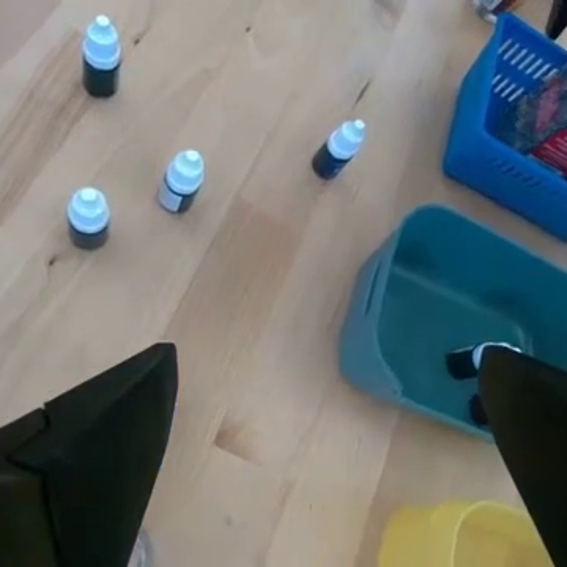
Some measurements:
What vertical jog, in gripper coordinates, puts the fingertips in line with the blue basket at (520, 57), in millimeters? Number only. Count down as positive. -77
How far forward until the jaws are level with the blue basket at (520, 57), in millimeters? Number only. 305
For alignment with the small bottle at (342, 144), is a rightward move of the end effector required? yep
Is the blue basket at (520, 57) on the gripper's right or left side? right
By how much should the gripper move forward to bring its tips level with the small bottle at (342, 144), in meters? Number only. 0.208
